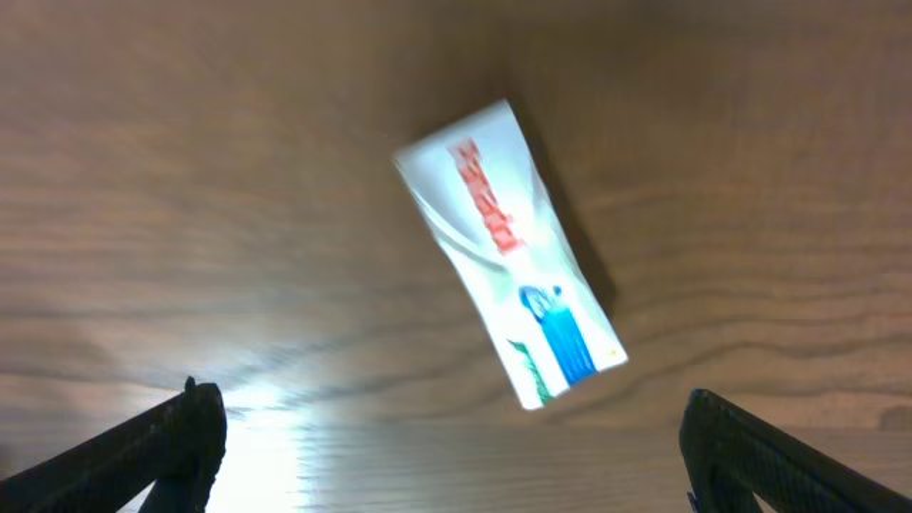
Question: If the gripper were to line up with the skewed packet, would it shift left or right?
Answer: right

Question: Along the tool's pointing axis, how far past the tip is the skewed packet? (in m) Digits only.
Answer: 0.099

